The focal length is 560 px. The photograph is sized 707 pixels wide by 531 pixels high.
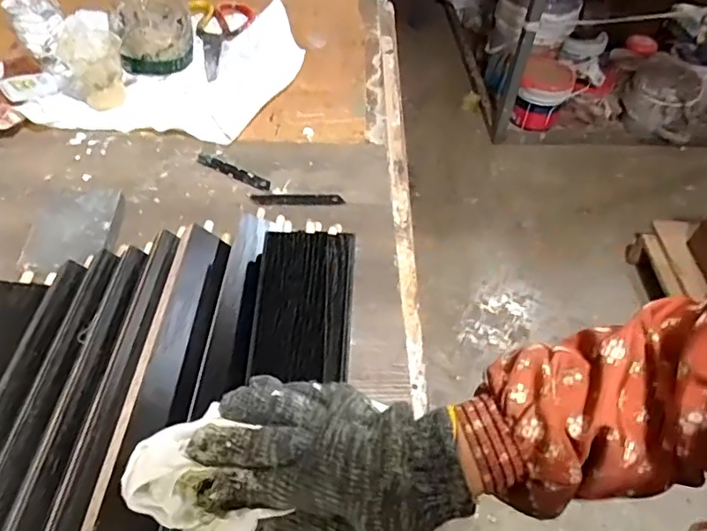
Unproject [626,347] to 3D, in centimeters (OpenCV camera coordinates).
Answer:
(15.4, 4.7, 31.3)

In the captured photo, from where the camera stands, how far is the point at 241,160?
611 mm

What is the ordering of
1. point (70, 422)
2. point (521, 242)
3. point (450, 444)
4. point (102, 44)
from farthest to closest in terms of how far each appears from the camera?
point (521, 242)
point (102, 44)
point (70, 422)
point (450, 444)

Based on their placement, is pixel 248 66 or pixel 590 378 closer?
pixel 590 378

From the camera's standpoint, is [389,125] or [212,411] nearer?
[212,411]

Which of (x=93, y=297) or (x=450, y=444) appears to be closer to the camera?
(x=450, y=444)

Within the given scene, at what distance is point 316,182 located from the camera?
59.9cm

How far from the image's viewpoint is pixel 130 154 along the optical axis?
2.013 ft

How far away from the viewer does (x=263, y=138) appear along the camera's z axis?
0.647 m

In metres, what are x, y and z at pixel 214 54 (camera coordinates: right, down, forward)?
(-0.187, -0.284, 0.746)

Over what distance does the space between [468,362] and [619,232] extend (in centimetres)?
79.0

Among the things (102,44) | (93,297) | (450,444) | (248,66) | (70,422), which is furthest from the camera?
(248,66)

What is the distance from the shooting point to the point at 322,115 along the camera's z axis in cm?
68.5

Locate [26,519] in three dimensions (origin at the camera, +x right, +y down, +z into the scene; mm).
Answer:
(-191, 148, 325)

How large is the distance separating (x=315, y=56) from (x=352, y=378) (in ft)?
1.637

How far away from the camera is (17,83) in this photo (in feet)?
2.102

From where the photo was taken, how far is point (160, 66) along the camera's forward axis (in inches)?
27.51

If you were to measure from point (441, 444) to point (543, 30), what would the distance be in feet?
5.914

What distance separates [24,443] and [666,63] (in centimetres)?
214.5

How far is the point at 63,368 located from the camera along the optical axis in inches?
15.47

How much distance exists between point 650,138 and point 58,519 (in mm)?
2148

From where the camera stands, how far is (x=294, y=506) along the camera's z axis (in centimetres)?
30.7

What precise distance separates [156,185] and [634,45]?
217.3 centimetres
